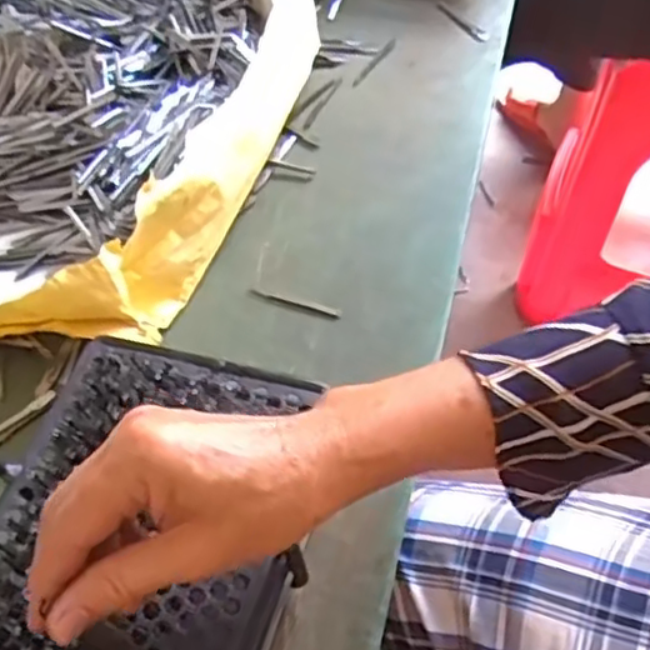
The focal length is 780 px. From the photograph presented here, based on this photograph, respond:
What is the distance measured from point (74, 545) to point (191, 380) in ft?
0.490

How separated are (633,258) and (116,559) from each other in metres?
1.262

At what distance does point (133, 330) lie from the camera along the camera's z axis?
48.6 centimetres

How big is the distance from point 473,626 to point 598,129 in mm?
817

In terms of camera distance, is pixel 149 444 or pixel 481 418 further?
pixel 481 418

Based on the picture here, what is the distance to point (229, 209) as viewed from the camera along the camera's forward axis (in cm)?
55.7

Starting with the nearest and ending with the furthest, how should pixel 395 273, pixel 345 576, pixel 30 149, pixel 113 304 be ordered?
pixel 345 576, pixel 113 304, pixel 395 273, pixel 30 149

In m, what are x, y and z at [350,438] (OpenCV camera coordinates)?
(0.010, 0.043, 0.291)

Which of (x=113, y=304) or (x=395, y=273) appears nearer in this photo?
(x=113, y=304)

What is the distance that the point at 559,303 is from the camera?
1.220 meters

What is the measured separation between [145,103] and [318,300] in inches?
9.42

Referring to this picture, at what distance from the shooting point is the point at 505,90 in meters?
1.628

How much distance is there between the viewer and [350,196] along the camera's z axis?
592mm

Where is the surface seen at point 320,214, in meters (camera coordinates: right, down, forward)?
(-0.003, -0.081, 0.575)

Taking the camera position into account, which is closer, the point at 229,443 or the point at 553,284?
the point at 229,443

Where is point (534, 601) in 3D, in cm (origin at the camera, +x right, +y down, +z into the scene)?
(12.1, 15.9, 44.0)

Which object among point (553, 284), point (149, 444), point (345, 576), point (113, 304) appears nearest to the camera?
point (149, 444)

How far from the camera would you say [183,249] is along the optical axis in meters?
0.535

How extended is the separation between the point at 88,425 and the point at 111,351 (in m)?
0.050

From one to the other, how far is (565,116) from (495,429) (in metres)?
1.305

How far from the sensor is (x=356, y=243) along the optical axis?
0.558 meters

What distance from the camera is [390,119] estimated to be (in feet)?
2.142

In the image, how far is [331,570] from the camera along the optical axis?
0.415 meters
